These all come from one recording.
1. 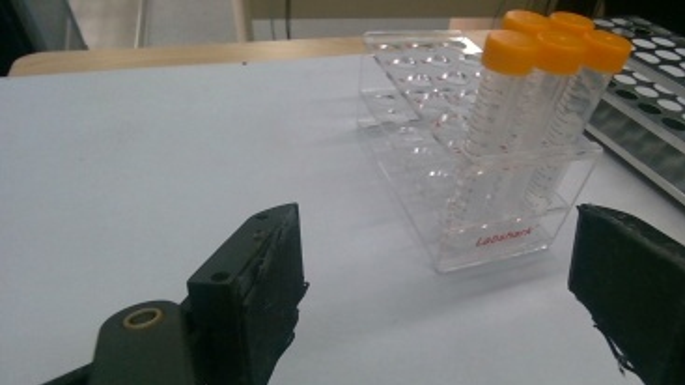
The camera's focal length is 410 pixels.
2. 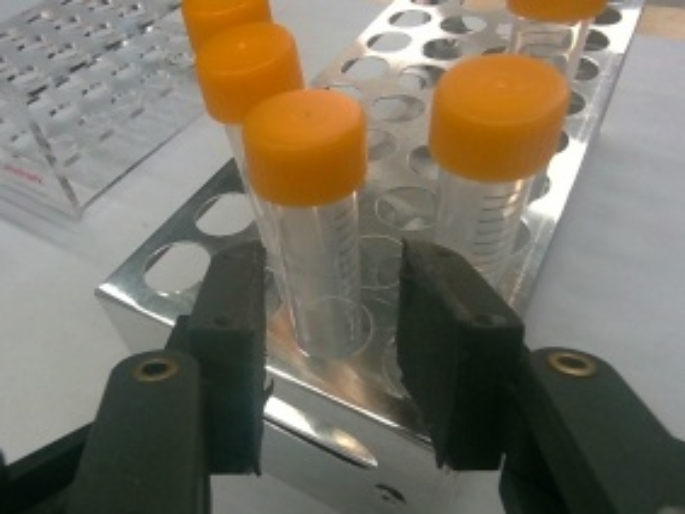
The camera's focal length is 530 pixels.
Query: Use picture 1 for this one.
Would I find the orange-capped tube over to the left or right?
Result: Right.
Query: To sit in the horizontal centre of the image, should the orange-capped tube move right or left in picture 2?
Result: Left.
